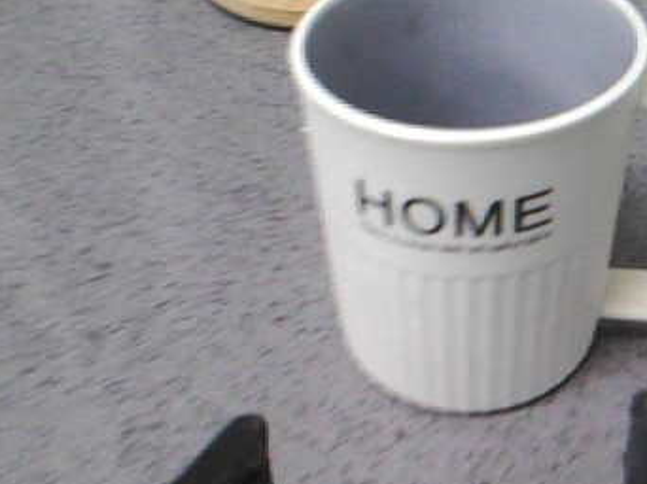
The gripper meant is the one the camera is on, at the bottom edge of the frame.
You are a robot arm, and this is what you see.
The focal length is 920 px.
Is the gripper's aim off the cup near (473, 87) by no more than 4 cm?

yes

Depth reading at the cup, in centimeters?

24.3

